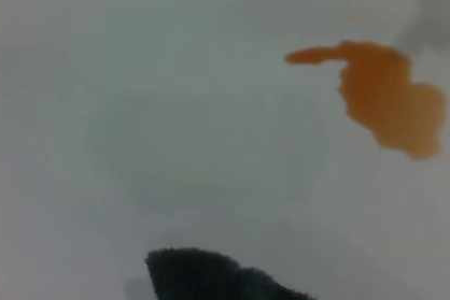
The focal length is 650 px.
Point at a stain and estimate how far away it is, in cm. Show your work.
Position in the image: (403, 113)
Edges: (333, 47), (439, 142)
Span in pixels = sqrt((439 - 333)**2 + (142 - 47)**2) = 142 px
Real span ~ 6.7 cm
Depth = focal length * real span / span in pixels = 650 * 6.7 / 142 = 30.7 cm
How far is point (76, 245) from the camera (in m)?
0.242
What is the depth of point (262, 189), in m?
0.262
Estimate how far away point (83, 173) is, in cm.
26.3
